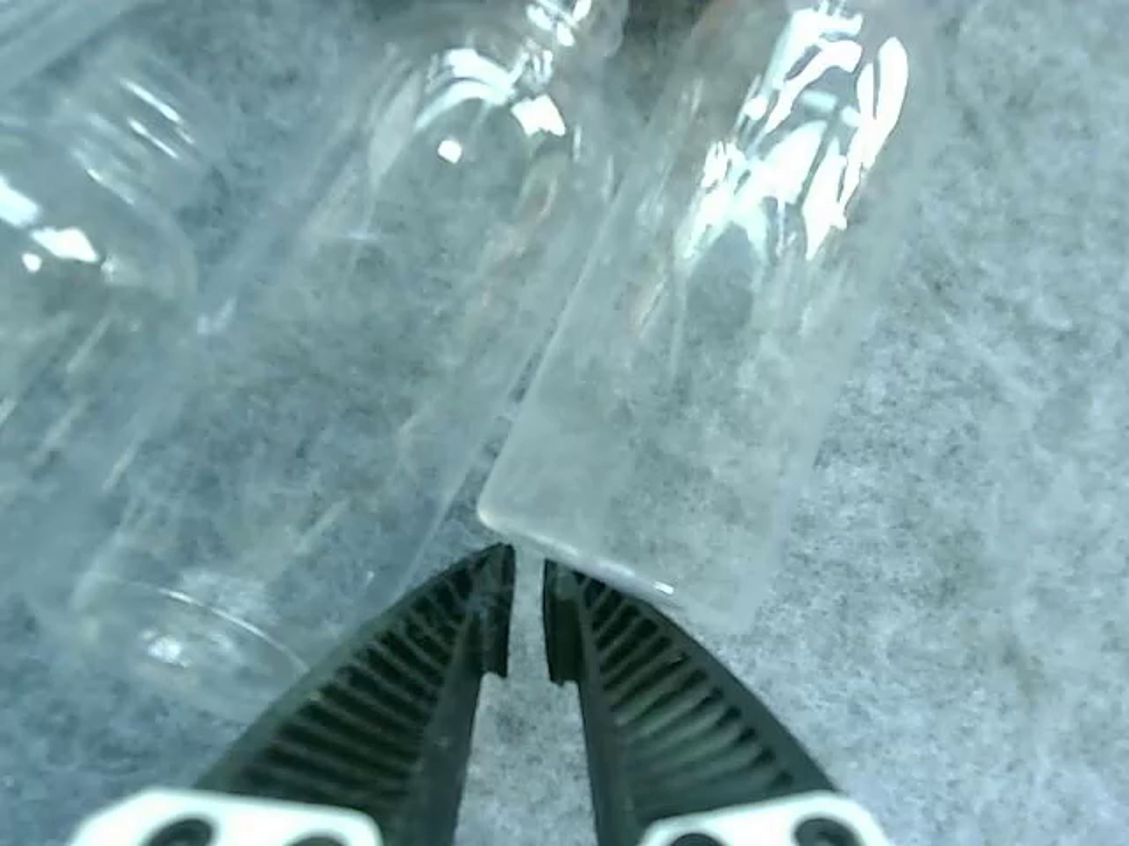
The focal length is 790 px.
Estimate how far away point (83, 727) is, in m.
0.117
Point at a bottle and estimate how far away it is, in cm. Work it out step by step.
Pixel: (657, 457)
Edges: (604, 225), (859, 334)
Size in the image = √((859 − 604)² + (334 − 225)²) = 277 px
Actual size ≈ 5.0 cm
Depth = focal length × actual size / size in the image = 790 × 5.0 / 277 = 14.3 cm
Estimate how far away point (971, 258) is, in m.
0.149
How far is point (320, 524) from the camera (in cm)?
12.5
